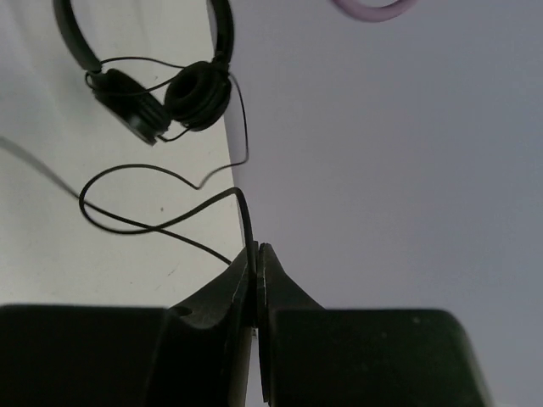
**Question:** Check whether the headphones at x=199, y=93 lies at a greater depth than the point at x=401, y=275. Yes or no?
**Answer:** No

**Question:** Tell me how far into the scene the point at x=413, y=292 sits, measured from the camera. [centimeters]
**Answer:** 65.4 centimeters

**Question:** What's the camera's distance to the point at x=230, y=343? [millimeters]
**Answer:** 49 millimeters

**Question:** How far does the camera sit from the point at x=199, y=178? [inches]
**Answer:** 24.5 inches

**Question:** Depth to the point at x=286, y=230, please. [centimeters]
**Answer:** 72.9 centimeters

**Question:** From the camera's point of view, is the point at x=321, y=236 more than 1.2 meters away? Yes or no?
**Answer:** No

